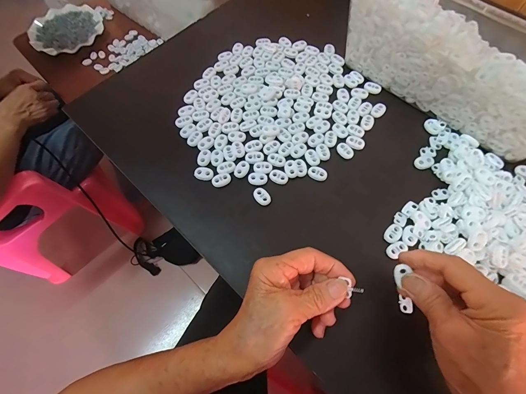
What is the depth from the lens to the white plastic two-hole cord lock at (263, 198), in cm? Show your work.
Edges: (255, 189), (269, 204)
Actual size across the view ≈ 2.3 cm
Size in the image = sqrt((269 - 255)^2 + (204 - 189)^2) = 21 px
Focal length ≈ 290 px
Depth = focal length * actual size / size in the image = 290 * 2.3 / 21 = 31.8 cm
